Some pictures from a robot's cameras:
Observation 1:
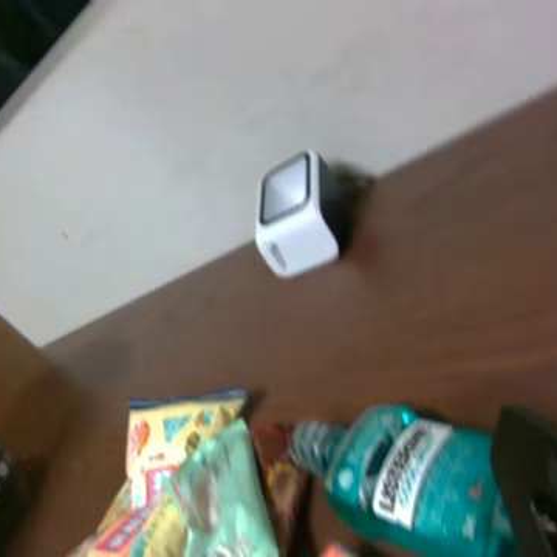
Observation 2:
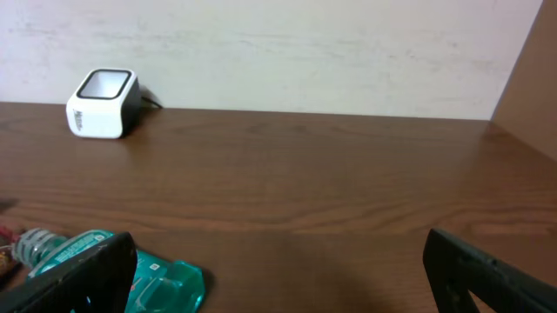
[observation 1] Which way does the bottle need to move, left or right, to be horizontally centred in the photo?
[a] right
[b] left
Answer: [b]
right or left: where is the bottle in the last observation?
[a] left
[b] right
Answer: [a]
